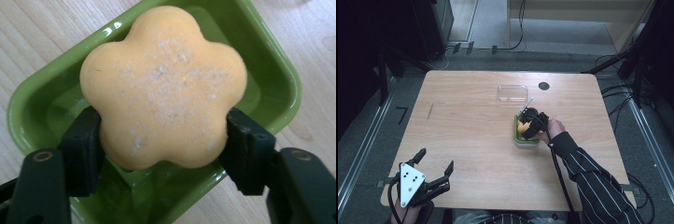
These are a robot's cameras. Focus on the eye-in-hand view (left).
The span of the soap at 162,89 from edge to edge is six centimetres.
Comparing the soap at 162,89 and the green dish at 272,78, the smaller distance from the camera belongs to the soap.
